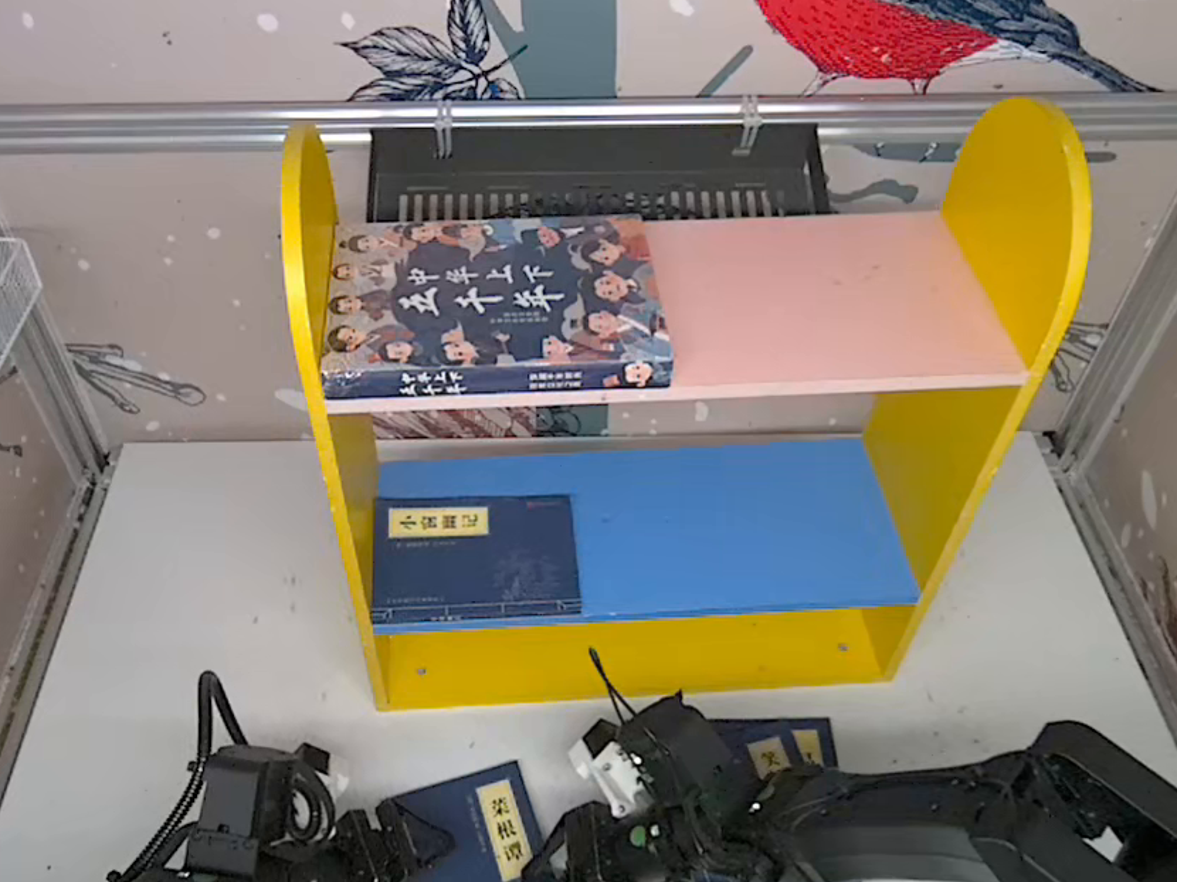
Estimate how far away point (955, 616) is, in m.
1.081
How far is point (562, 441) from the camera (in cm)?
125.7
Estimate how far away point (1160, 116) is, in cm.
93.6
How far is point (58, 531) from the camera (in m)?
1.218
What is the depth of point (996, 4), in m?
0.894
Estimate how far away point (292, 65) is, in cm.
92.5
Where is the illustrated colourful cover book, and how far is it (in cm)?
(421, 308), 71.6 cm
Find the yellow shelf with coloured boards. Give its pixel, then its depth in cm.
(769, 529), 96.4 cm
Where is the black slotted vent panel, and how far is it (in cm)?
(414, 175), 93.1 cm
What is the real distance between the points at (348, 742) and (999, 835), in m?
0.643
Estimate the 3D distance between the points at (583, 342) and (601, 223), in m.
0.139
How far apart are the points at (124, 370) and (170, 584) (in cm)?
25.9
